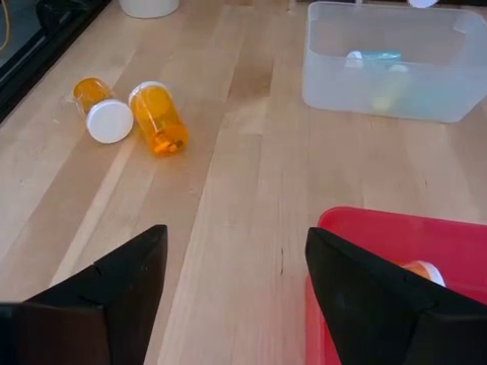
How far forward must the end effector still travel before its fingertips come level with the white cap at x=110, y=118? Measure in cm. 22.6 centimeters
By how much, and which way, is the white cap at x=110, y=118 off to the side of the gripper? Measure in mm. 107 millimeters to the left
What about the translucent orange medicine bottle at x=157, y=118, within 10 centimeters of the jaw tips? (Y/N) N
